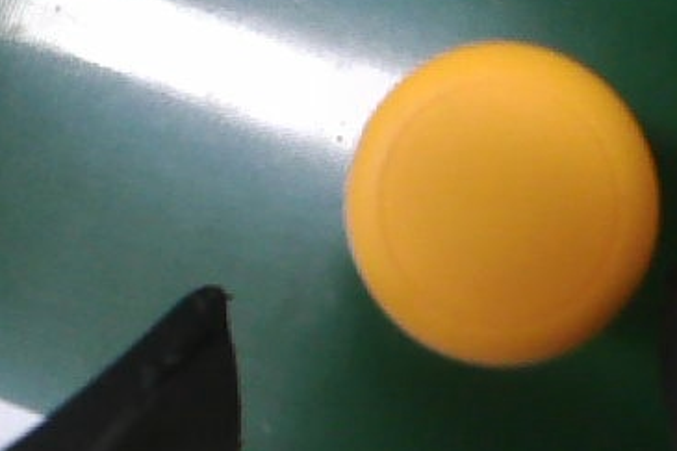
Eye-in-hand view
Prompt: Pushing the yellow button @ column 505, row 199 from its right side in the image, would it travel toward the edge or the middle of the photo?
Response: The middle.

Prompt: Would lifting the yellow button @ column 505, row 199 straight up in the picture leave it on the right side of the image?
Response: Yes.

